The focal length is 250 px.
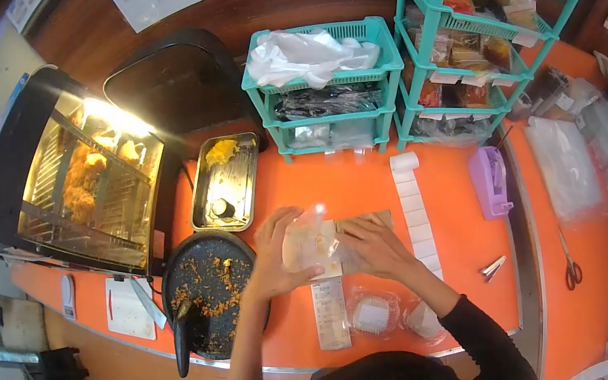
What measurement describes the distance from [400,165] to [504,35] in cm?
44.6

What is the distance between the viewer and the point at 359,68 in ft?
1.362

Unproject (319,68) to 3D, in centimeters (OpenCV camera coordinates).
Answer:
(2.2, -22.0, 41.9)

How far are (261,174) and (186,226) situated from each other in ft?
0.961

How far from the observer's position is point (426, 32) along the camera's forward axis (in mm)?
328

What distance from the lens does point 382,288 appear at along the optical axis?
53.5cm

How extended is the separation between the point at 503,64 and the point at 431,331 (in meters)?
0.649

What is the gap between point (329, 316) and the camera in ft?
1.870

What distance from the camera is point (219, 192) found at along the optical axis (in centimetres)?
76.5

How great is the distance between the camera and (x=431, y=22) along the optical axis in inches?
11.94

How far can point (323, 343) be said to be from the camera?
54.1 cm

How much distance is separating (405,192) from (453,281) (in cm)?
28.4

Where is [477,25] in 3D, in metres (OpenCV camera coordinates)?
(0.287, -0.302, 0.291)

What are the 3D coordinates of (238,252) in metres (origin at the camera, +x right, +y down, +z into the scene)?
(-0.177, 0.161, 0.636)

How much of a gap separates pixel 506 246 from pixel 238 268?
0.751 m

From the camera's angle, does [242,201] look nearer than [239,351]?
No

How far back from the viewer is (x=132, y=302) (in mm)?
664

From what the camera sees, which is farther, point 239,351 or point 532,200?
point 532,200

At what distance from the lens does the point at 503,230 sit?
21.74 inches

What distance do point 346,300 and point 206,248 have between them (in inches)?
15.89
